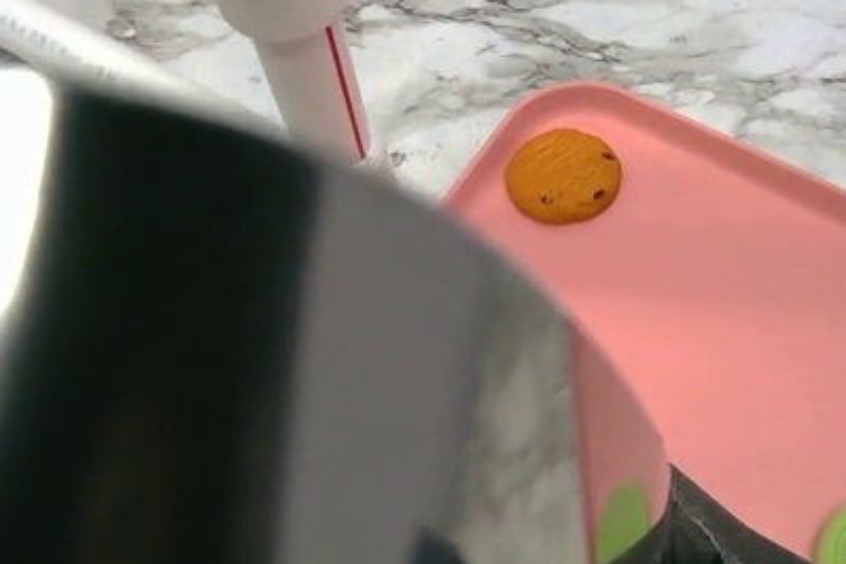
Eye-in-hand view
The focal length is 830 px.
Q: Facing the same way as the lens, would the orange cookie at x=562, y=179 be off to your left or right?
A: Right.
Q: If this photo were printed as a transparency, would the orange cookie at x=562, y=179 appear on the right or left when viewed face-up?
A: Right.
